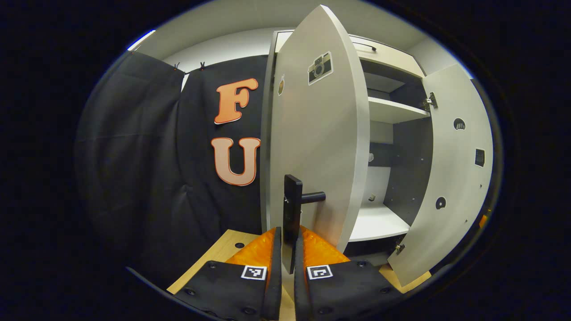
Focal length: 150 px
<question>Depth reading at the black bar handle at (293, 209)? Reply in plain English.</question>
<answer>Approximately 0.105 m.</answer>
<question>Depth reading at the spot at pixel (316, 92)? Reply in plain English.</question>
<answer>Approximately 0.125 m.</answer>
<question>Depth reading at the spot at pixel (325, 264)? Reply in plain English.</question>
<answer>Approximately 0.067 m.</answer>
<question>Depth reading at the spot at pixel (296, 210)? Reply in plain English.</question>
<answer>Approximately 0.104 m.</answer>
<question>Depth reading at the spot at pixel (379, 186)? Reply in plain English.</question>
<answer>Approximately 0.556 m.</answer>
